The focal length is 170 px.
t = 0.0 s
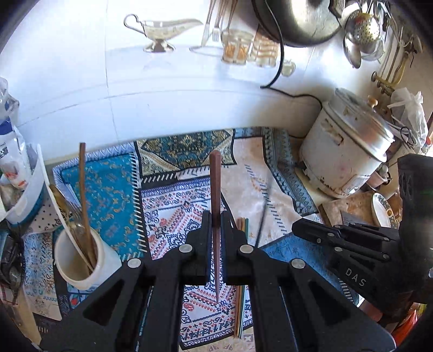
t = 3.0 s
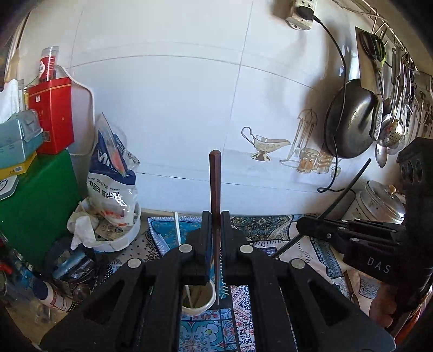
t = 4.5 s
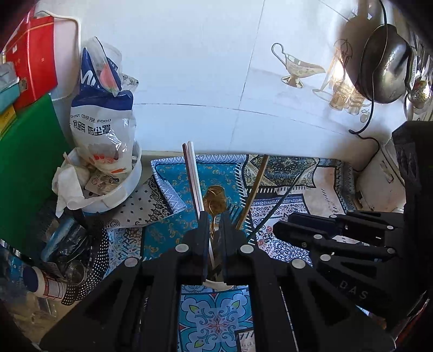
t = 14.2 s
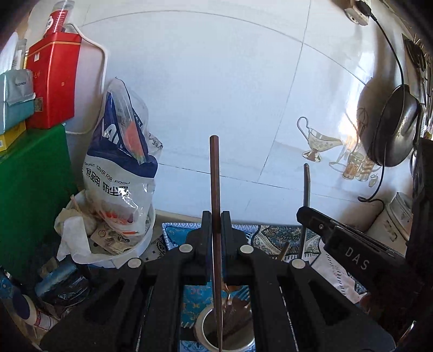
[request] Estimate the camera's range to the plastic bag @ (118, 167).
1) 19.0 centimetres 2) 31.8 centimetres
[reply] 1
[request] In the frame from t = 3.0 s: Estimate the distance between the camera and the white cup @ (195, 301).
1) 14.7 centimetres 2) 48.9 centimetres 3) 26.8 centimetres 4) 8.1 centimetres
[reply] 3
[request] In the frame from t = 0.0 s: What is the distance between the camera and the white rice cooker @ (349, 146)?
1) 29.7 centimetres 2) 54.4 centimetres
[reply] 1
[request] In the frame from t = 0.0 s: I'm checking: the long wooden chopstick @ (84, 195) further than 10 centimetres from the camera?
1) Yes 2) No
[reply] 1
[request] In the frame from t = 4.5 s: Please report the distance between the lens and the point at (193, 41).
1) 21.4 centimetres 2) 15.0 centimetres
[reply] 1
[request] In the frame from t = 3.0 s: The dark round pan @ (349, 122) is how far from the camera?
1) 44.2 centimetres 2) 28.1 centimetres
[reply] 2
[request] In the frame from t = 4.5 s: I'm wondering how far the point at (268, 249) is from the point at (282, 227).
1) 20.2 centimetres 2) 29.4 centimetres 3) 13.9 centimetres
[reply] 1
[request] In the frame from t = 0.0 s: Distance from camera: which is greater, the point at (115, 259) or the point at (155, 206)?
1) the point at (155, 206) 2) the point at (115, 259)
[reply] 1
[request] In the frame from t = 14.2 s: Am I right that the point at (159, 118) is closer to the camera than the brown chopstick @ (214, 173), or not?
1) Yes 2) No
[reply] 2
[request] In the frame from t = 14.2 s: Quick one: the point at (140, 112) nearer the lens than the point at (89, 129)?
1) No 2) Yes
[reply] 2
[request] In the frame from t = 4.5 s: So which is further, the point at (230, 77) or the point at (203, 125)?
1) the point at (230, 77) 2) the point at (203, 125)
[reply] 2
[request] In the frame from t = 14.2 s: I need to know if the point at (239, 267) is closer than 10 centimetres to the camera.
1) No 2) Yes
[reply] 2
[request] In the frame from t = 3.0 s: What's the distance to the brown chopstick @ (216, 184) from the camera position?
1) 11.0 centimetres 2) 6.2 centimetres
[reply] 1
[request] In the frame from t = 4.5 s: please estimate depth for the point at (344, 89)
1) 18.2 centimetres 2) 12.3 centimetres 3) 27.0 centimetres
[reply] 3
